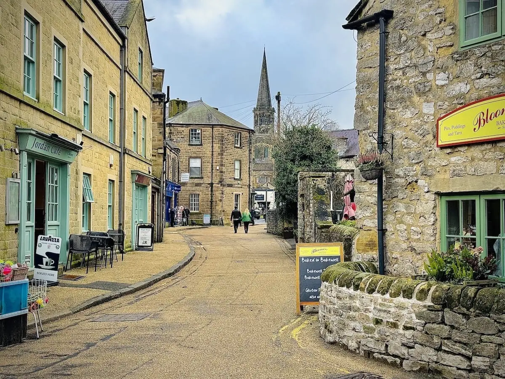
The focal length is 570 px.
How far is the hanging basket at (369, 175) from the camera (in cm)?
911.7
